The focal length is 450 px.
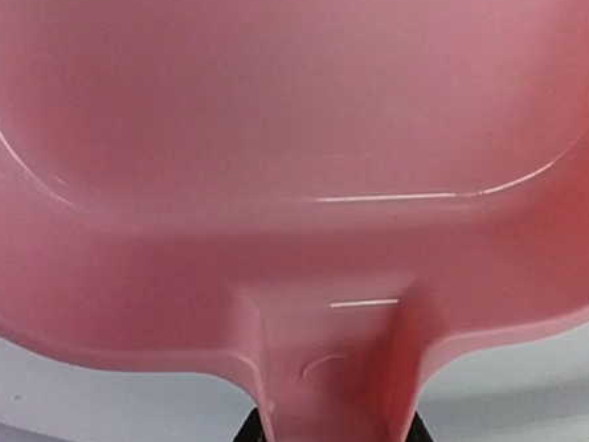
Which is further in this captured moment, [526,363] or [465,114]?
[526,363]

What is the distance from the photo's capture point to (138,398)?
0.914 ft

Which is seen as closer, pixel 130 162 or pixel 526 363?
pixel 130 162

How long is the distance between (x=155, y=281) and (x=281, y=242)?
23 millimetres

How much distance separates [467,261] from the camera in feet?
0.239

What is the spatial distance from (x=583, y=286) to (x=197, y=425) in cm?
29.6

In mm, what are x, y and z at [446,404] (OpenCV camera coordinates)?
(90, 113, 248)

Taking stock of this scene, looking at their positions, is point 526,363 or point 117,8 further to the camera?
point 526,363

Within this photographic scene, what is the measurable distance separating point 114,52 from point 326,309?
54 mm

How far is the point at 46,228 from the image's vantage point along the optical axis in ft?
0.241

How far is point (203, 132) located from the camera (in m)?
0.076

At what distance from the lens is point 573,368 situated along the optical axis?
0.219 m

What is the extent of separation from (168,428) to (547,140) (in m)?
0.323

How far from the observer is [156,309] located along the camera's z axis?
2.60 inches

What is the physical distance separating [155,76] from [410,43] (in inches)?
1.68

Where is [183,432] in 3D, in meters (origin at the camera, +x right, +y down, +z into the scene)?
(-0.086, 0.160, 0.311)

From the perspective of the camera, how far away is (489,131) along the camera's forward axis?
0.076 metres

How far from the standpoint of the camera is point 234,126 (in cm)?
7.6

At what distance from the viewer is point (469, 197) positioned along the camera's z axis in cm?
8.2

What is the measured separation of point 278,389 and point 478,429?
269mm

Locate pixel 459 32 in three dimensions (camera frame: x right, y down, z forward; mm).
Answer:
(27, -31, 67)
